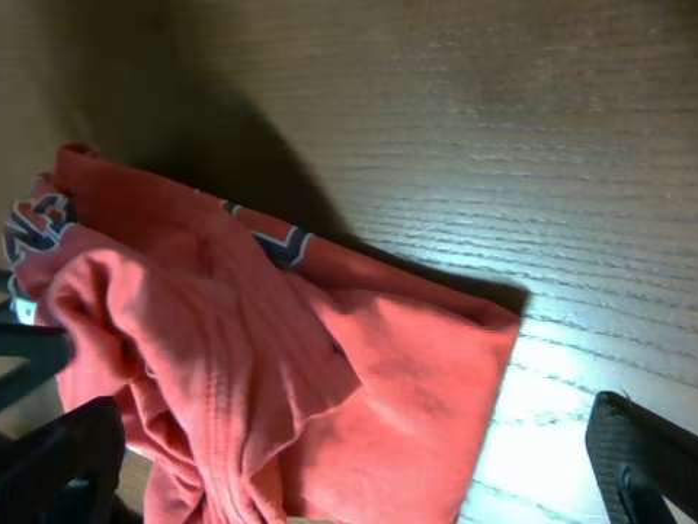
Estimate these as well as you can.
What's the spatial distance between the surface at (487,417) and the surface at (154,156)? approx. 7.9 inches
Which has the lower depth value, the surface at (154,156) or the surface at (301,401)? the surface at (301,401)
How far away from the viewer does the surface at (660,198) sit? approx. 5.8 inches
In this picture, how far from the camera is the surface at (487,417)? approx. 7.2 inches
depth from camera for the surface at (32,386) approx. 6.5 inches
